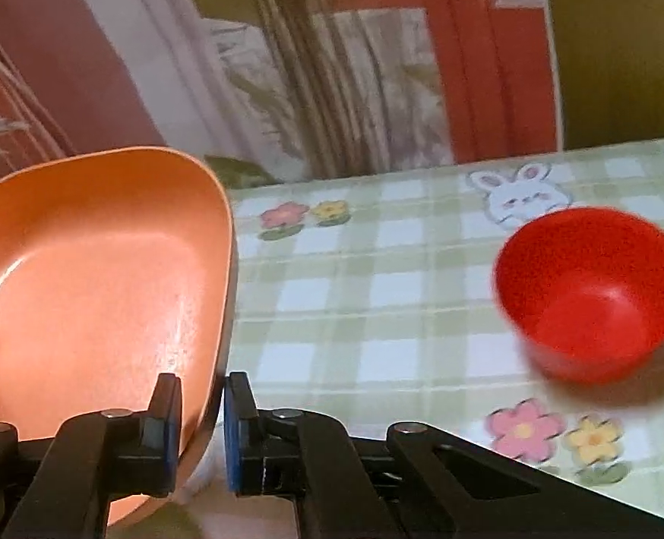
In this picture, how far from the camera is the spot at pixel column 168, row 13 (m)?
0.459 metres
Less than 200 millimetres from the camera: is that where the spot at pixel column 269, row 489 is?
yes
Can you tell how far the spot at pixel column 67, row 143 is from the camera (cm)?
57.3 centimetres
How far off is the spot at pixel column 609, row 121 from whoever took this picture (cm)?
49.5 centimetres
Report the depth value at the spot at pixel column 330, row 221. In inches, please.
18.8 inches
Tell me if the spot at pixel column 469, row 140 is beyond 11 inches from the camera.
yes
